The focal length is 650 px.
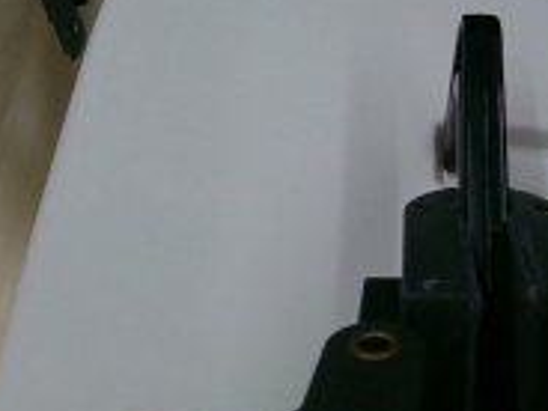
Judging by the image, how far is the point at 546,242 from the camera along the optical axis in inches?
3.21

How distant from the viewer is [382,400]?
60mm

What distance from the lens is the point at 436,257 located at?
0.08 meters

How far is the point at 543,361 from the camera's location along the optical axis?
2.74 inches

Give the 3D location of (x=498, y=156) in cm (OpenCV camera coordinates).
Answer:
(3.5, -0.8, 9.7)

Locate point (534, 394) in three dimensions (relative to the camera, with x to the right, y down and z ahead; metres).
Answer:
(0.030, 0.022, 0.071)

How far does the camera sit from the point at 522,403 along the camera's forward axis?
73 mm

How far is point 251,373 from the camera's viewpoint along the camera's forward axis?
0.13m

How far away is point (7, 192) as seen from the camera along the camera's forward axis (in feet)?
1.06

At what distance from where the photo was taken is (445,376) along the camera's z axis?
74 millimetres

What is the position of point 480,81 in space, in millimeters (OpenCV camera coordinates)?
(35, -21, 105)

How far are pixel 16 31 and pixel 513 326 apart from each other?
338 millimetres

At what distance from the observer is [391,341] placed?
0.229ft
